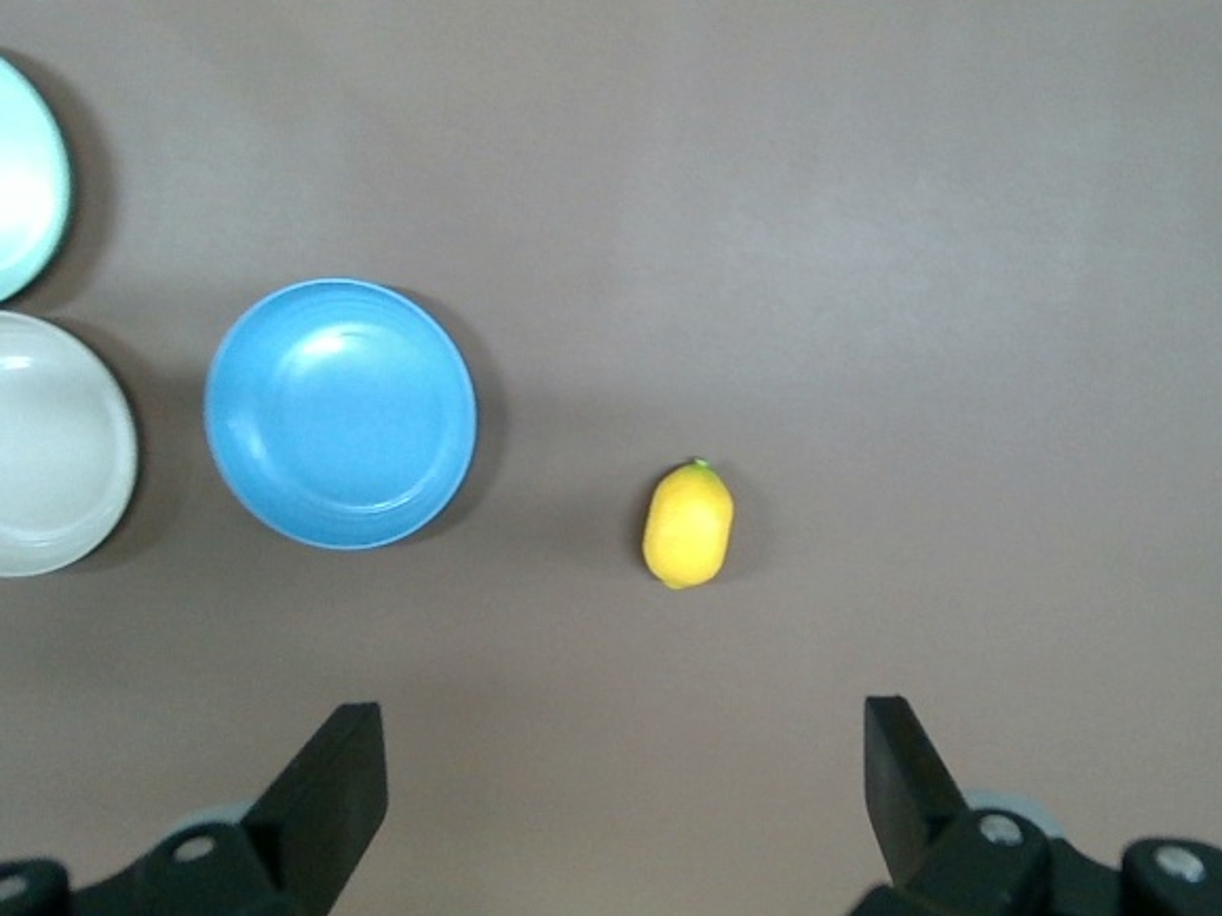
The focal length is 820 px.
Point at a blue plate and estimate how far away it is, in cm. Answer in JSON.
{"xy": [340, 389], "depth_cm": 61.3}
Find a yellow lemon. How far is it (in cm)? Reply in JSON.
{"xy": [686, 535], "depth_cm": 55.4}
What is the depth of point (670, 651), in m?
0.634
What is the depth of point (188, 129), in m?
0.600
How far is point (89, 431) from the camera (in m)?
0.621
